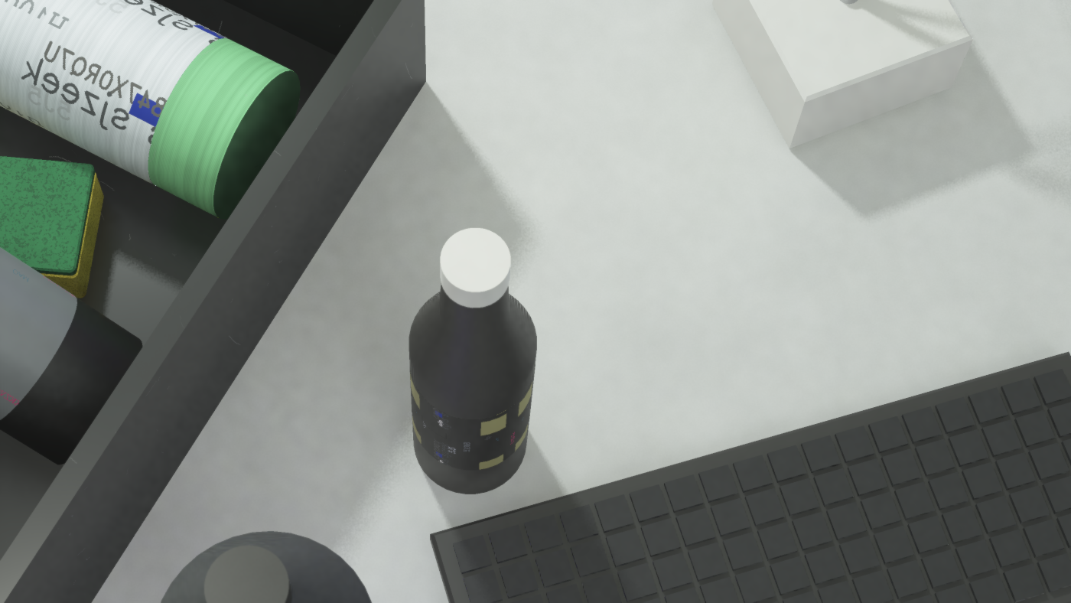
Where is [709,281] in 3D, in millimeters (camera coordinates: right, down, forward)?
(96, -11, 1118)

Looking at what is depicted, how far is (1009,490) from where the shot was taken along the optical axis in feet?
3.48

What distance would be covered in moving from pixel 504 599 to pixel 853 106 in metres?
0.34

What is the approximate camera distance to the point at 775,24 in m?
1.12

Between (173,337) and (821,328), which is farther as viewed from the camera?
(821,328)

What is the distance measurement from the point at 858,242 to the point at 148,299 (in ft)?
1.28

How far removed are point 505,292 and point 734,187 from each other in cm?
29.4

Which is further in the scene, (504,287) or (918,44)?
(918,44)

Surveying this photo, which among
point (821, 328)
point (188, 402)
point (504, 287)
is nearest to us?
point (504, 287)

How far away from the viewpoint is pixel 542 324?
1104mm

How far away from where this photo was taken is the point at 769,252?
1126 mm

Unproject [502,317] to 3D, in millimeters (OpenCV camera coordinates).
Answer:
(-15, 7, 899)

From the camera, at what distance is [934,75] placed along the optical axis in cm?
114.3

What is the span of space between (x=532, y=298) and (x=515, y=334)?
0.615 ft

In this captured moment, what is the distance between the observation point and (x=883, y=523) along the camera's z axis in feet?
3.44

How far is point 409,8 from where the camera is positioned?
3.482 feet

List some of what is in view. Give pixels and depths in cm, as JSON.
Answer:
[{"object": "bottle", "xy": [472, 369], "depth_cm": 92.0}]

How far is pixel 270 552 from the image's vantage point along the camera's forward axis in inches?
28.63
